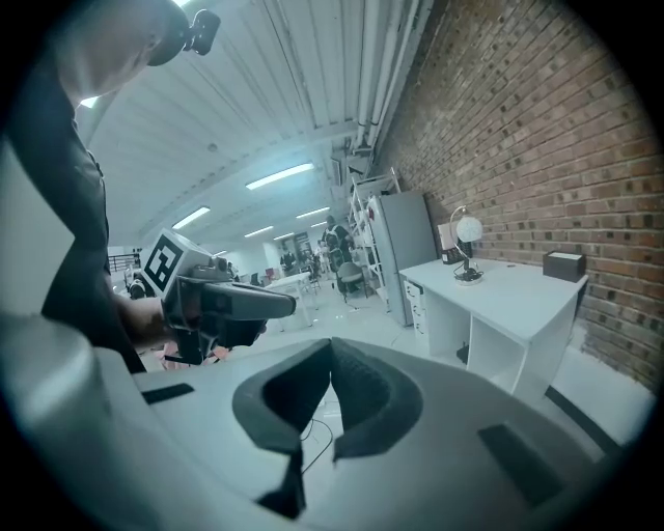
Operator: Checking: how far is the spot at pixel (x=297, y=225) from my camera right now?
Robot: About 3754 mm
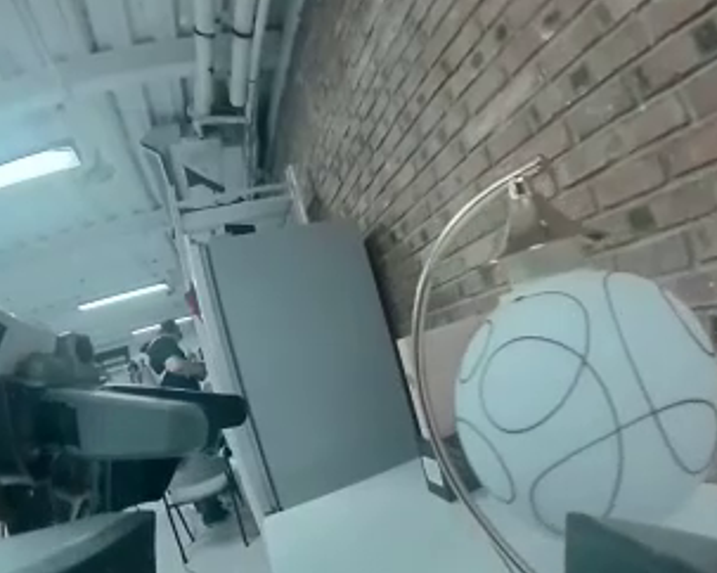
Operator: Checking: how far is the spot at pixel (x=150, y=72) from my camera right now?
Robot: About 1572 mm
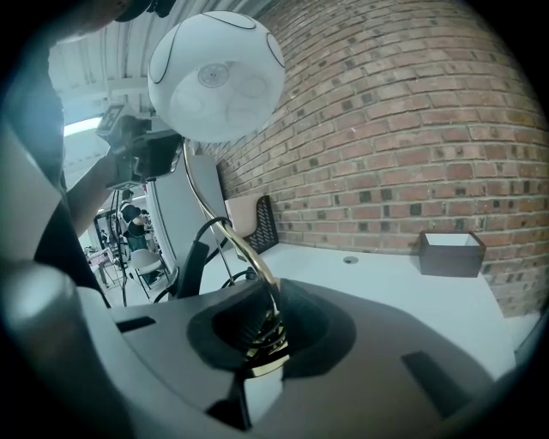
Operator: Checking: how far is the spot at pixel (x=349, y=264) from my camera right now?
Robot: About 420 mm
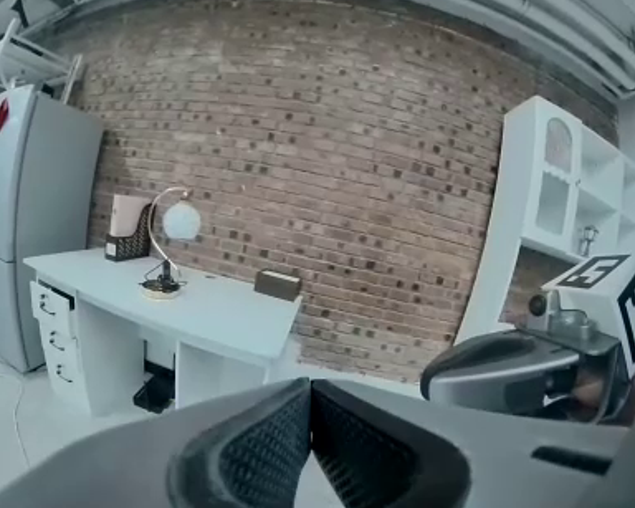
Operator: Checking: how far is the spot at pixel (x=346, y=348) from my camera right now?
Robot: About 1264 mm
